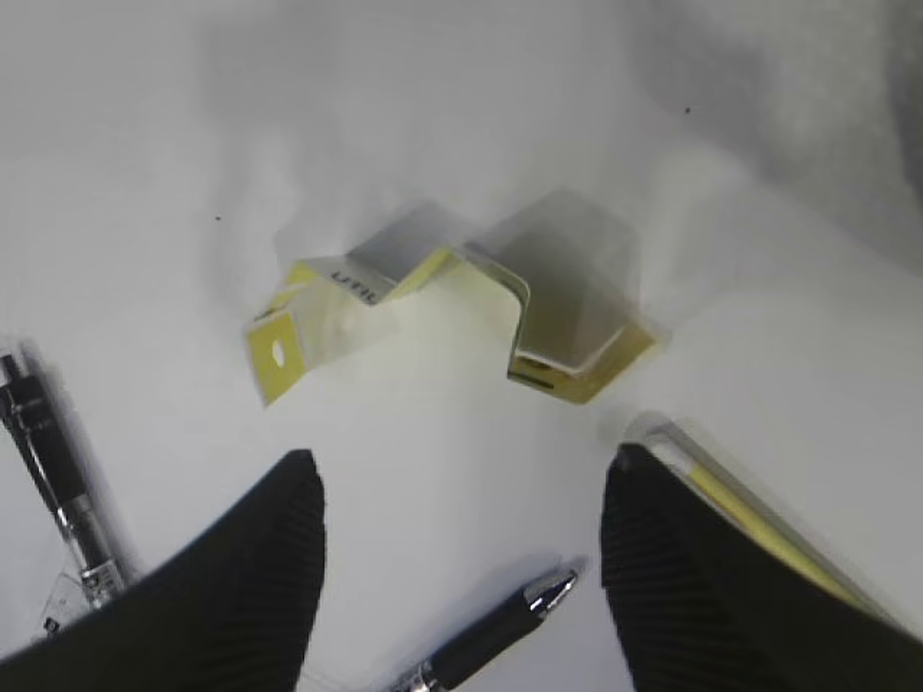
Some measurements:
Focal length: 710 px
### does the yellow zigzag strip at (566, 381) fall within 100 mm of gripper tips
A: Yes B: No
A

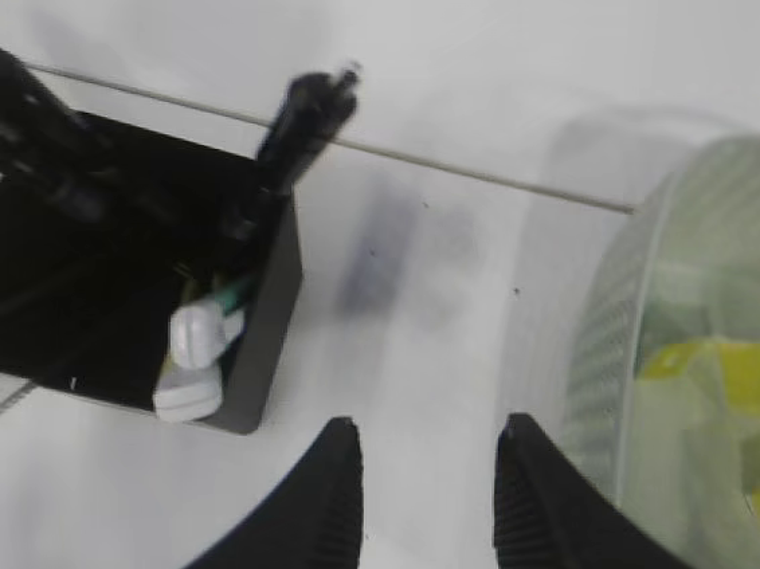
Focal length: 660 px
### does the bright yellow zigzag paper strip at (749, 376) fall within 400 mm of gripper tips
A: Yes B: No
A

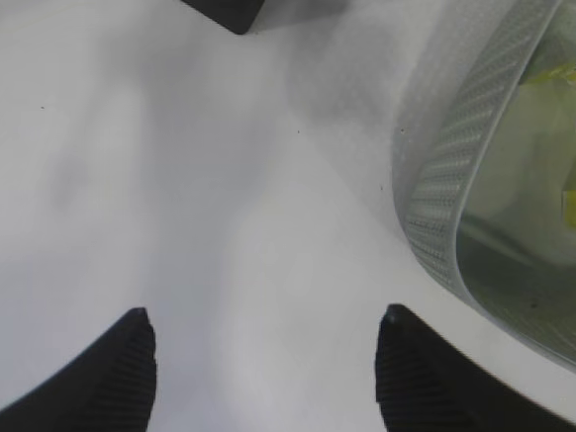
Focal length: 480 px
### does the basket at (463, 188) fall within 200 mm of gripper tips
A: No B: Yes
B

